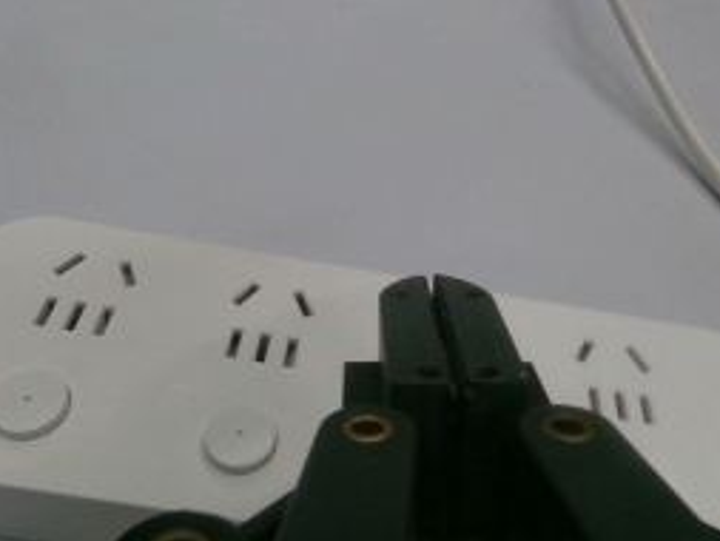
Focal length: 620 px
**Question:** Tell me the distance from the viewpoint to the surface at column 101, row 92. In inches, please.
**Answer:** 9.4 in

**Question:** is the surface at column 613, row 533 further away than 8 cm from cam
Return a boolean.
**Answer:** False

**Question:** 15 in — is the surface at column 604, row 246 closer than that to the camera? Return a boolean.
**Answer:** True

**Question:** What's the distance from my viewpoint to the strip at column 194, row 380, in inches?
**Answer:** 5.1 in

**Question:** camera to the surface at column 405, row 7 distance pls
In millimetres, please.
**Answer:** 320 mm

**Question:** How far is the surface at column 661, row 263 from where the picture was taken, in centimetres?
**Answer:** 22.0 cm

